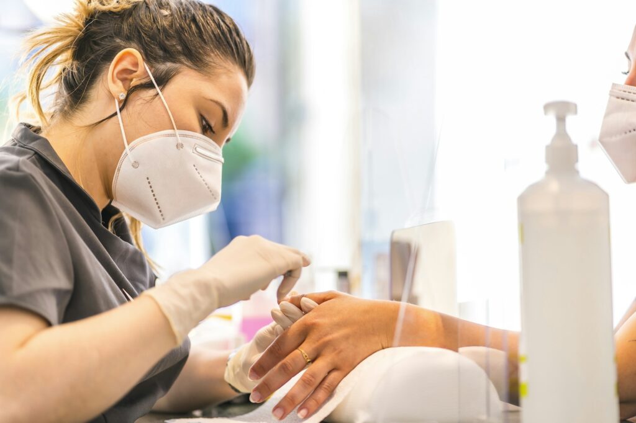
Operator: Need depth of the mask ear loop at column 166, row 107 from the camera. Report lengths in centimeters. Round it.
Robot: 108 centimeters
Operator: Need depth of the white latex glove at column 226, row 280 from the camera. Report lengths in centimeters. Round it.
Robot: 89 centimeters
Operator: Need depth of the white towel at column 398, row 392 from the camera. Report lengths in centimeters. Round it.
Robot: 87 centimeters
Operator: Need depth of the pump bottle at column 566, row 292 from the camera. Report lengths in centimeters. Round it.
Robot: 72 centimeters
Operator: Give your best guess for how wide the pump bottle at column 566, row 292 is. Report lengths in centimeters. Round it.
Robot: 7 centimeters
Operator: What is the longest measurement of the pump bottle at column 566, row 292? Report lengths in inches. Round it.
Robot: 10 inches
